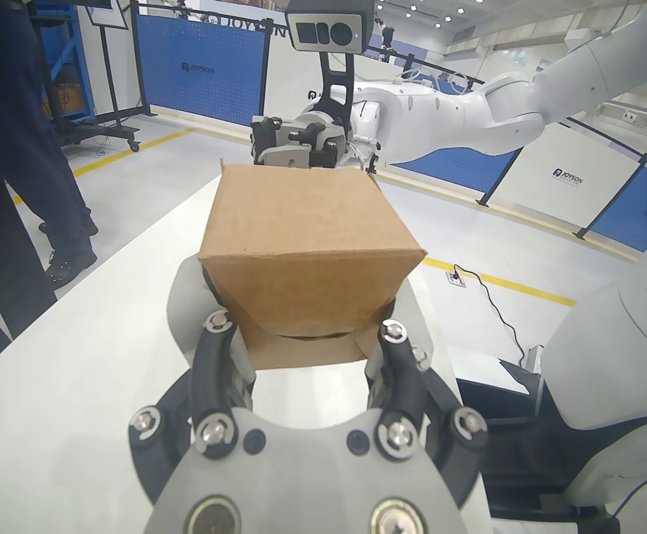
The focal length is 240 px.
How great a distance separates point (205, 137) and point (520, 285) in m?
3.41

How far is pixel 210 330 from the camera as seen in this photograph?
83 mm

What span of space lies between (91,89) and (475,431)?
347.3 cm

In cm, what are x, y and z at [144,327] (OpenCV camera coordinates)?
(-22.1, 7.5, 31.8)

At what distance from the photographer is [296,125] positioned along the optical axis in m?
0.21

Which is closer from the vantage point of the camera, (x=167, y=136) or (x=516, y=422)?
(x=516, y=422)

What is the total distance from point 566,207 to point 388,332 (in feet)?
14.15

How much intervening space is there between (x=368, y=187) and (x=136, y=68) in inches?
158.33

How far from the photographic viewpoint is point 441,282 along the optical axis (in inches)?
64.32

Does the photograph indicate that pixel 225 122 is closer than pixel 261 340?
No

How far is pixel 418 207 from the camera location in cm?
249.1

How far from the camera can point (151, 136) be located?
245.5 cm

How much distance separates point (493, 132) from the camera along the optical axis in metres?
0.35

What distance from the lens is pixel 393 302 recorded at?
0.10 meters

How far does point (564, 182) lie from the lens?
8.688 feet

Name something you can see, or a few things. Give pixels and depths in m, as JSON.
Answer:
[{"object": "carton", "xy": [303, 238], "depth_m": 0.082}]

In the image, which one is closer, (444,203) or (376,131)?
(376,131)

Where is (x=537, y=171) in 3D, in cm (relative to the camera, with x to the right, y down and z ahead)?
(267.6, -117.8, 266.2)
